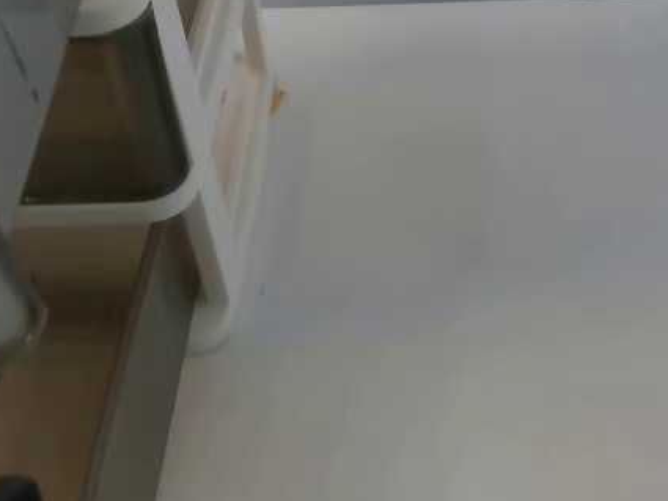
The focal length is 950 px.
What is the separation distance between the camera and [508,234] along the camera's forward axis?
1.629 feet

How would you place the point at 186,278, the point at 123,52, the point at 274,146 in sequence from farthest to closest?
the point at 274,146
the point at 186,278
the point at 123,52

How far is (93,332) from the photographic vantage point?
0.460m

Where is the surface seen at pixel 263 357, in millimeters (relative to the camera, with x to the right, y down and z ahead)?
(-33, 50, 453)

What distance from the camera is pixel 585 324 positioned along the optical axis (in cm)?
45.8

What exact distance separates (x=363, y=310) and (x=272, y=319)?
0.045 m

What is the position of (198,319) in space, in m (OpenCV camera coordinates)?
(-0.064, 0.033, 0.456)

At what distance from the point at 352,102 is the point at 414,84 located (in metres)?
0.041

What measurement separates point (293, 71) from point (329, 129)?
58 mm

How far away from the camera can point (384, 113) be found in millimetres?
562

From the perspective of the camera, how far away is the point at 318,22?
2.037 feet

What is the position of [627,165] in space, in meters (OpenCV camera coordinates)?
(0.163, -0.047, 0.526)

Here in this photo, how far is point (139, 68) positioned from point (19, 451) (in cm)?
17.8

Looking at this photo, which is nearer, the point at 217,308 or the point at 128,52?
the point at 128,52

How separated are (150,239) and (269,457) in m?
0.108

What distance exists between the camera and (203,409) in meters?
0.437

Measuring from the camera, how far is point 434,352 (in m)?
0.451

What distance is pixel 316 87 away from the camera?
58.0cm

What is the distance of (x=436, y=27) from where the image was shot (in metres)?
0.613

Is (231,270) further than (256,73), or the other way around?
(256,73)

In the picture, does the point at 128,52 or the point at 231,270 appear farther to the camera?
the point at 231,270

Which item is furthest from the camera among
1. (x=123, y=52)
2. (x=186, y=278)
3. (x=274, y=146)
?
(x=274, y=146)

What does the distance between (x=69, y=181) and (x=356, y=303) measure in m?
0.152
